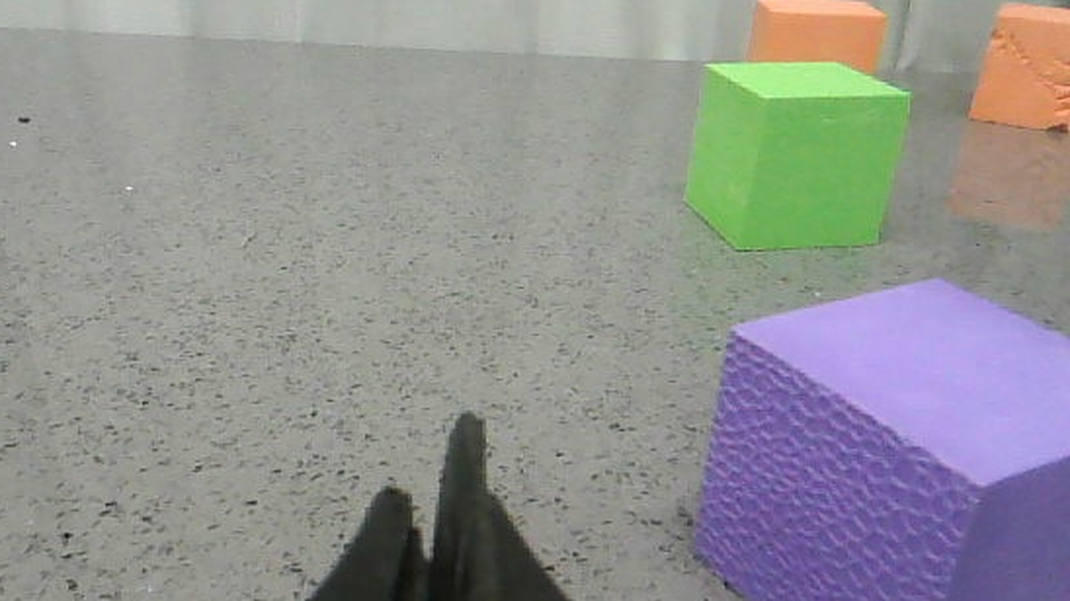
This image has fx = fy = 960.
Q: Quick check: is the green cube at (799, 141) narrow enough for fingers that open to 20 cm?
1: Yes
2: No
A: 1
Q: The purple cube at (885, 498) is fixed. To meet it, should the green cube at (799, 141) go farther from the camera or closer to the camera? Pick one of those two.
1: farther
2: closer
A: 2
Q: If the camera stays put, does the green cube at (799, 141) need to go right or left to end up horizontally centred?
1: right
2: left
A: 2
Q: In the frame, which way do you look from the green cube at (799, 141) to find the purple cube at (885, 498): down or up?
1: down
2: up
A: 1
